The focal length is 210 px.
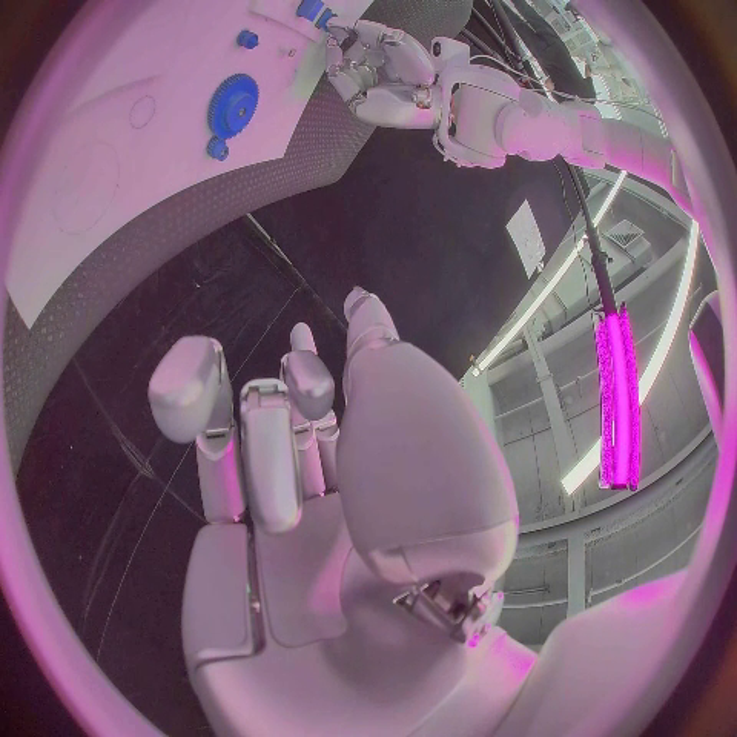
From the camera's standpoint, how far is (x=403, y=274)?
924 millimetres

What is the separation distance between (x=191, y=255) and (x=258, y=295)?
0.971ft

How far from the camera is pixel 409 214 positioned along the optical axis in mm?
810

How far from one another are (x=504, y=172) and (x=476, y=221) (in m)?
0.27

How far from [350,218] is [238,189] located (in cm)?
67.2

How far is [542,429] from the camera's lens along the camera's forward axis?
6.460 feet

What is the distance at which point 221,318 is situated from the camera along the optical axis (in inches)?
24.88

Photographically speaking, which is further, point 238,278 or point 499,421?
point 499,421

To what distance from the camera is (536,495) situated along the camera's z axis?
5.775 ft

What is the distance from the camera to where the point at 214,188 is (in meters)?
0.19

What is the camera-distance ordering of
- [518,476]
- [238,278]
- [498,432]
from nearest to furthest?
[238,278]
[518,476]
[498,432]

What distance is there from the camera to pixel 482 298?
37.67 inches

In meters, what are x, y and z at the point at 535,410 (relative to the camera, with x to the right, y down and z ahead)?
(2.269, 0.453, 2.129)

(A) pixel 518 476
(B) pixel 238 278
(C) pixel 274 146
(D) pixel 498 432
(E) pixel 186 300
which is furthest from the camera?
(D) pixel 498 432

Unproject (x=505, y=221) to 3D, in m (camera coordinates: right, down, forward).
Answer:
(0.723, -0.587, 0.791)

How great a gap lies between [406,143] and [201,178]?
0.86m

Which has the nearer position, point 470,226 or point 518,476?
point 470,226

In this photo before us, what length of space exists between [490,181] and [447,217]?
0.28 metres

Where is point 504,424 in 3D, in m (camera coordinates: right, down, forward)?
(2.020, 0.648, 2.486)

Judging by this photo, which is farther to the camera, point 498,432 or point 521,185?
point 498,432

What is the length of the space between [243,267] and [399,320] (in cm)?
73.9

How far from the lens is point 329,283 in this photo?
0.94 meters

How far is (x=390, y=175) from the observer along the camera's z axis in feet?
2.43
